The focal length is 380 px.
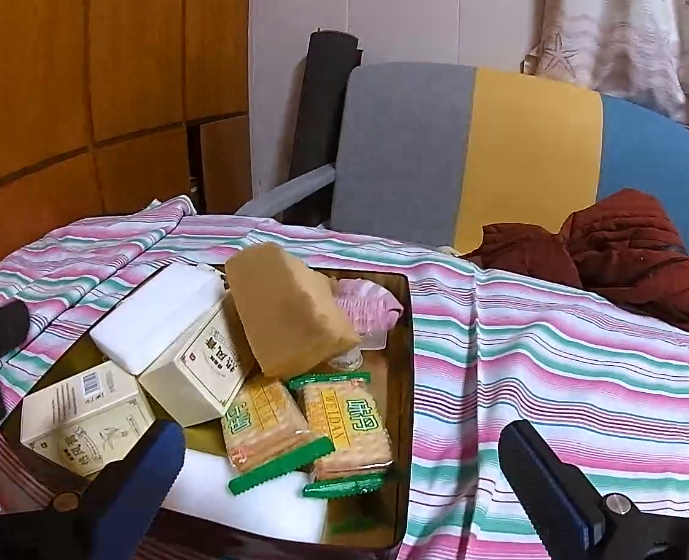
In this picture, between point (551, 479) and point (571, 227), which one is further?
point (571, 227)

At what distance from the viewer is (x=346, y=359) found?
10.87 inches

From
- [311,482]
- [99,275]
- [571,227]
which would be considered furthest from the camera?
[571,227]

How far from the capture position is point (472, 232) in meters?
0.988

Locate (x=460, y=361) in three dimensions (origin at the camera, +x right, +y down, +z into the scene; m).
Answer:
(0.109, 0.076, 0.340)

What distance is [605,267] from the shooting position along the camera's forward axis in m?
0.463

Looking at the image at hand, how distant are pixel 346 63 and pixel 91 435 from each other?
1.240 metres

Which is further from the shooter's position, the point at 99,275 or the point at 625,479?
the point at 99,275

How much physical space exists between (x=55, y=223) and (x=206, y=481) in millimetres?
870

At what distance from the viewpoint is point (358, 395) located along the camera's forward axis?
0.250 m

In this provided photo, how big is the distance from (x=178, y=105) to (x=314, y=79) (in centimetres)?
45.2

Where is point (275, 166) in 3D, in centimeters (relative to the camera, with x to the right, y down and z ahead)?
(-28.8, -47.8, 151.6)

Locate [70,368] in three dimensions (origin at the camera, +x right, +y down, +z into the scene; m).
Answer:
(-0.228, 0.069, 0.248)

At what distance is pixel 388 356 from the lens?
30.2cm

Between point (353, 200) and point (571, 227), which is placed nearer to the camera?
point (571, 227)

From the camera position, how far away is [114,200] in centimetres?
90.4

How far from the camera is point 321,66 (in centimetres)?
111.3

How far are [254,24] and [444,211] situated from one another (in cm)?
108.8

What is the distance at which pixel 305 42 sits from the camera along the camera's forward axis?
48.46 inches

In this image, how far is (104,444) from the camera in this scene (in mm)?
199

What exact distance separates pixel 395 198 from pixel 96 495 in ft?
3.452

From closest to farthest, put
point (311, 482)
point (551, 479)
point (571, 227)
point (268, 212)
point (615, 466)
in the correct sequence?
point (551, 479) < point (311, 482) < point (615, 466) < point (571, 227) < point (268, 212)

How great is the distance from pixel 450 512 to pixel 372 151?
39.52 inches
